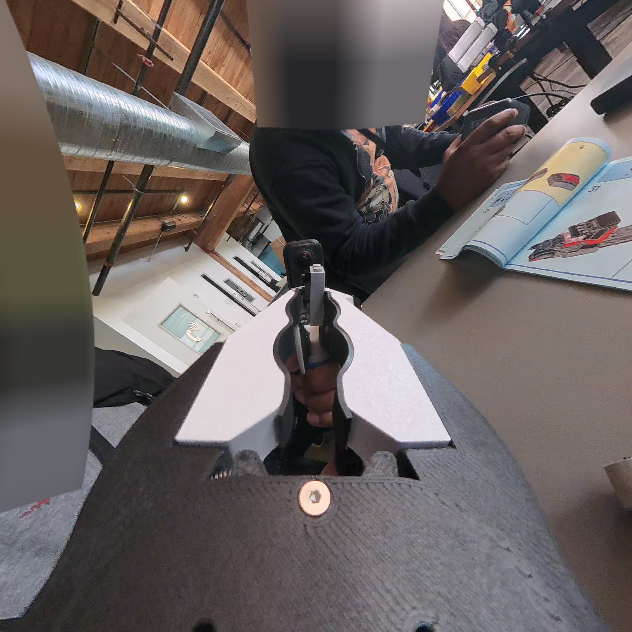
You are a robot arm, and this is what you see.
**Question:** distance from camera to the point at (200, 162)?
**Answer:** About 2.99 m

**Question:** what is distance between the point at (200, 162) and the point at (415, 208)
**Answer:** About 3.29 m

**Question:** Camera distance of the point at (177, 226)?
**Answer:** About 4.94 m

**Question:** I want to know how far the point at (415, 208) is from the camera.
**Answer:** About 0.49 m

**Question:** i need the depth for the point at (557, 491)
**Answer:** About 0.13 m

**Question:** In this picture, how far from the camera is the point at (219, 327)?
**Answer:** About 4.75 m

